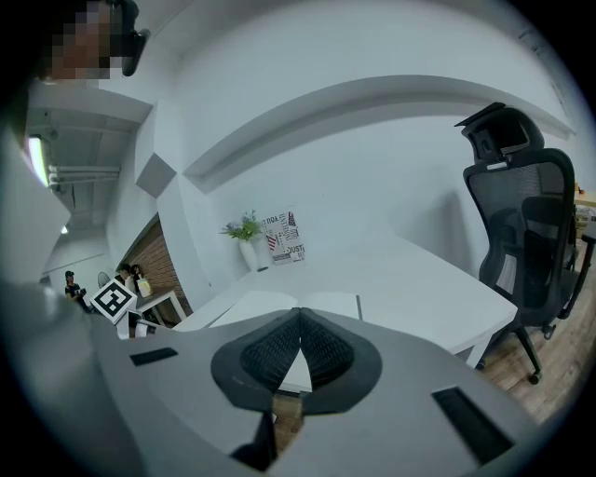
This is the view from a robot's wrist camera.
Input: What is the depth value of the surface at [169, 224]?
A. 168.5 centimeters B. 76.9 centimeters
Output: B. 76.9 centimeters
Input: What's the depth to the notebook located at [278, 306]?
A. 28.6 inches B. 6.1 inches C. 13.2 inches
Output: C. 13.2 inches
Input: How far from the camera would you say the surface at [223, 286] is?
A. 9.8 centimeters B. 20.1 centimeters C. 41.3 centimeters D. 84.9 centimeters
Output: D. 84.9 centimeters
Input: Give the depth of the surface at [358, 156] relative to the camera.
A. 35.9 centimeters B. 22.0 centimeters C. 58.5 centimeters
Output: C. 58.5 centimeters
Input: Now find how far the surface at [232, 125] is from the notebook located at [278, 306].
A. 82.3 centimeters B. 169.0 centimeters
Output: A. 82.3 centimeters
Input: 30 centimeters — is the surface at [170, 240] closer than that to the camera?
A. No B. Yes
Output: A. No
